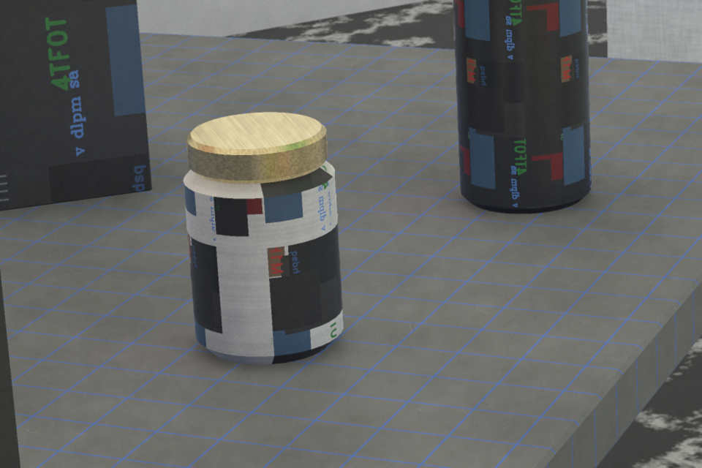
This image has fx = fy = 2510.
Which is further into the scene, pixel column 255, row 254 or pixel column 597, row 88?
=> pixel column 597, row 88
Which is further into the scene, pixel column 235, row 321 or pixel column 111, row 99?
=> pixel column 111, row 99
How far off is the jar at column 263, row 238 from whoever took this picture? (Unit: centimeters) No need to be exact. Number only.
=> 104
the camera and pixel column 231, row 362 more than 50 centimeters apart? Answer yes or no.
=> Yes.
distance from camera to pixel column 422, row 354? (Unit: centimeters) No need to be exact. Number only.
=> 107
